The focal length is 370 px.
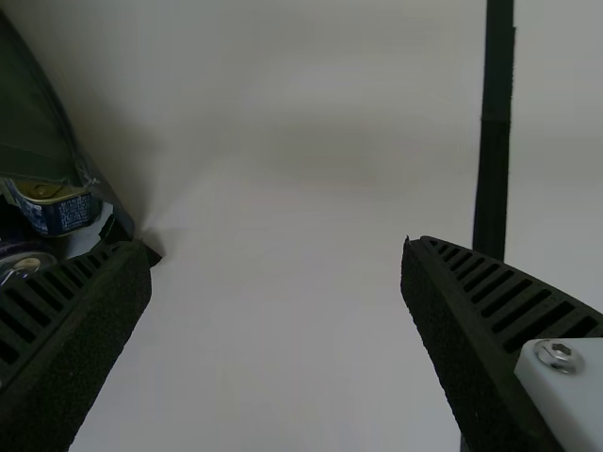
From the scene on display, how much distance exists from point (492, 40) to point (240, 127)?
198mm

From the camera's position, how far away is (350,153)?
27.5 cm

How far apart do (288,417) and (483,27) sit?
31.0cm

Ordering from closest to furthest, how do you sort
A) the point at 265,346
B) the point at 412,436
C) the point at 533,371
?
the point at 533,371 → the point at 412,436 → the point at 265,346

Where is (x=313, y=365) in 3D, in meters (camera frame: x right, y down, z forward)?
(0.008, 0.096, 0.253)

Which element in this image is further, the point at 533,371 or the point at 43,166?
the point at 43,166

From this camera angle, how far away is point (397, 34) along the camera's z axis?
283 mm

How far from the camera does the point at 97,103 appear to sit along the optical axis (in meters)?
0.347

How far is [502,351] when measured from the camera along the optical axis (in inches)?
2.69

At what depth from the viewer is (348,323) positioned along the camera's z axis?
25.2 cm

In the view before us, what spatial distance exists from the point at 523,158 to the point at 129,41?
0.356m

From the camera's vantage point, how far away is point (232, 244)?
28.5cm

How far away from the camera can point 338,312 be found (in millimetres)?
255

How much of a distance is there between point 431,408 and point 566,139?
194 mm

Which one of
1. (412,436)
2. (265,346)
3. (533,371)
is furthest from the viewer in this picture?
(265,346)

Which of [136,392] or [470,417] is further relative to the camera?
[136,392]

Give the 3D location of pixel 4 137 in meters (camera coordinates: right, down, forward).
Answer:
(-0.179, -0.053, 0.219)

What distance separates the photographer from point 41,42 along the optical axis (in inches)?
15.06

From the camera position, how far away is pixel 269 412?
25.4 cm

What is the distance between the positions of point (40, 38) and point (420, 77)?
389 millimetres

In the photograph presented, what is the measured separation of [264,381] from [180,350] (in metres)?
0.070

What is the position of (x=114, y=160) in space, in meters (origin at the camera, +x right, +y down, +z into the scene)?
(-0.168, -0.058, 0.329)

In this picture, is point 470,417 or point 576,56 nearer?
point 470,417
